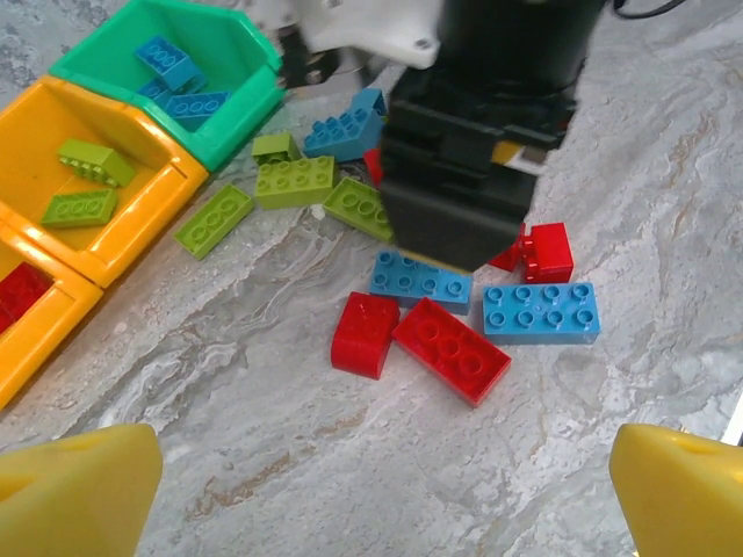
Prompt: What width must the gripper clear to close on the red lego located at <445, 345>? Roughly is fine.
Response: 3 centimetres

Prompt: Of the blue brick located at <546, 313> and the lime green lego located at <230, 205>, which is a longer way from the camera?
Response: The lime green lego

Prompt: Set the gripper width for the blue brick located at <546, 313>: how wide is it? Roughly is fine.
Response: 3 centimetres

Prompt: Roughly how long would you say the blue brick located at <546, 313> is? Roughly is fine.
Response: 6 centimetres

Prompt: What's the distance from my viewpoint to the red lego located at <445, 345>? Roughly is fine.
Response: 26 centimetres

